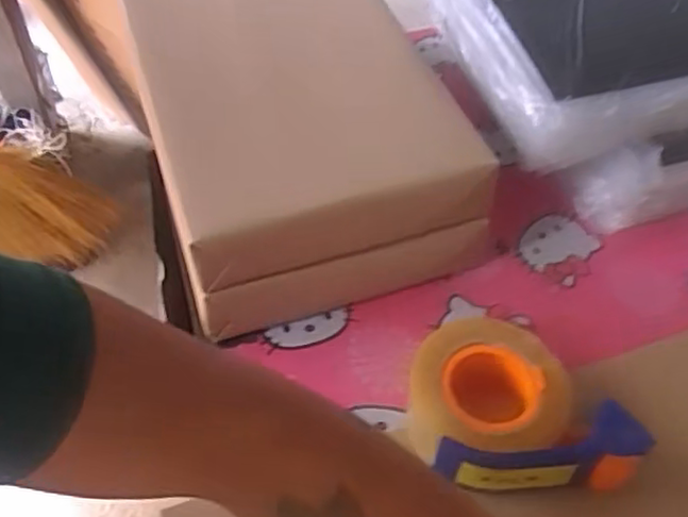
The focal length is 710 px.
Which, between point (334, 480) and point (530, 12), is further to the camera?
point (530, 12)

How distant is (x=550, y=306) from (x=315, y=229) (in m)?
0.251

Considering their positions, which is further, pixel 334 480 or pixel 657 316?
pixel 657 316

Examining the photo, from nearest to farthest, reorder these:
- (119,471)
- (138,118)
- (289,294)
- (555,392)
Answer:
(119,471)
(555,392)
(289,294)
(138,118)

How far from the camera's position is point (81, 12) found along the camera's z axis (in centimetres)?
160.7

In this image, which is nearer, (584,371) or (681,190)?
(584,371)

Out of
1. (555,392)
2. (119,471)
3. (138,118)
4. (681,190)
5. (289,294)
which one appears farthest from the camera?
(138,118)

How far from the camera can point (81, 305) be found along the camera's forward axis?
28.8 cm

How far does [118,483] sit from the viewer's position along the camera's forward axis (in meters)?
0.317

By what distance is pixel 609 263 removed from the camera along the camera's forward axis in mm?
693

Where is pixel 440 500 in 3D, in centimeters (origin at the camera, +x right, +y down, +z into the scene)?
(4.7, 11.7, 35.4)

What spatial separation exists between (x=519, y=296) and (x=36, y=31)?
2.171m

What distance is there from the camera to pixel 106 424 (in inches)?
12.29

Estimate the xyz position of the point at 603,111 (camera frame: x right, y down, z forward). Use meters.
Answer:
(0.238, -0.136, 0.643)

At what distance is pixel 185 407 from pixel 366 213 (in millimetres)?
270

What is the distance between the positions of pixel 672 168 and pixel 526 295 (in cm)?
19.2

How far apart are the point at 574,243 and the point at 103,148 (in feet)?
5.589

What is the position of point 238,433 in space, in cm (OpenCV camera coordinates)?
(-4.9, 8.0, 33.5)

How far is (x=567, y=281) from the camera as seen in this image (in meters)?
0.683

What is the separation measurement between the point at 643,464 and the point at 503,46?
409mm

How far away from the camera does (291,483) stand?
33.8cm

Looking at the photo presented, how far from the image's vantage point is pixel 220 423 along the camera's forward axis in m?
0.333

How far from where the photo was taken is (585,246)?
70.4 cm
